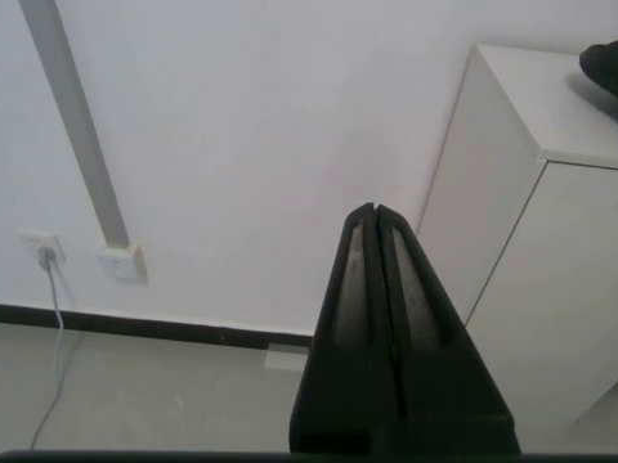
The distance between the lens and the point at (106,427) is 35.0 inches.
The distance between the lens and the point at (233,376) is 37.8 inches.
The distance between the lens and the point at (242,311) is 36.7 inches.
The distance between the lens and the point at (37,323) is 40.5 inches.
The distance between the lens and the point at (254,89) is 23.4 inches.
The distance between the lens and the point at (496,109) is 16.2 inches.
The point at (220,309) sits 36.7 inches from the camera.
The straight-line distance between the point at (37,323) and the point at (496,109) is 42.6 inches.
